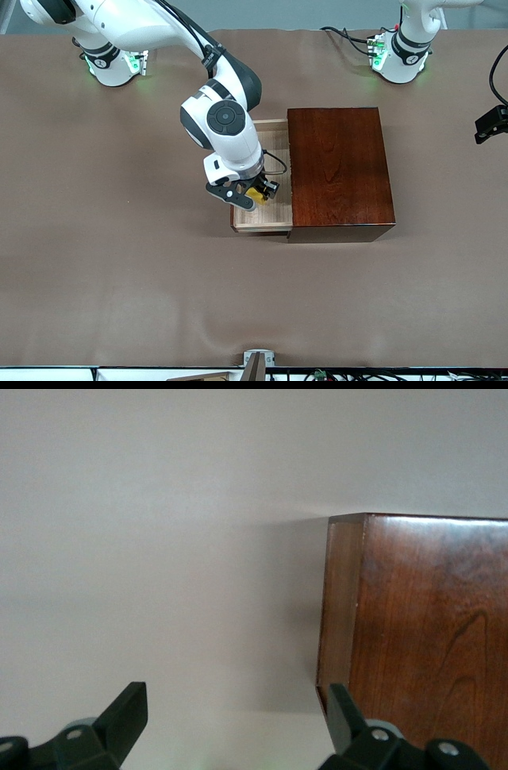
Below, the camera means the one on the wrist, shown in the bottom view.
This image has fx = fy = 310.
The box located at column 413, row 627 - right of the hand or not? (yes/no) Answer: Yes.
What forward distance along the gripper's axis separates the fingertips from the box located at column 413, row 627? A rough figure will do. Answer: Counting only the direction the gripper points, the box located at column 413, row 627 is ahead of the jaw tips by 22 centimeters.
